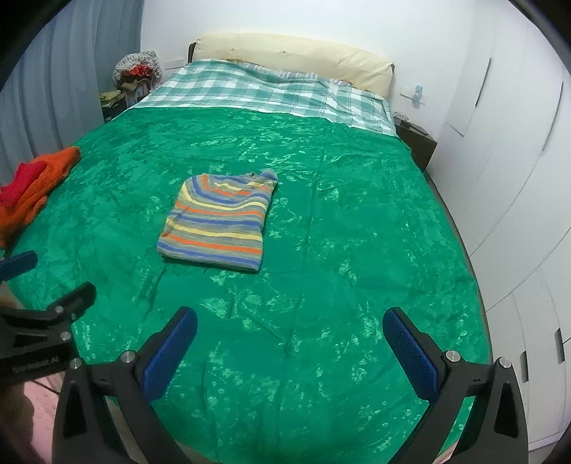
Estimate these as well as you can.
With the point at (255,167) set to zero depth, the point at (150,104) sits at 48.0 centimeters.
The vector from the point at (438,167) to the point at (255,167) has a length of 186.3 centimeters.
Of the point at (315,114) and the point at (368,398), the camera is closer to the point at (368,398).
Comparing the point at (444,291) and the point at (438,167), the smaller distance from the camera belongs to the point at (444,291).
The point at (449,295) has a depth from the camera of 37.1 centimeters.
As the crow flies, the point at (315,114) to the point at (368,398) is 126.3 centimeters.
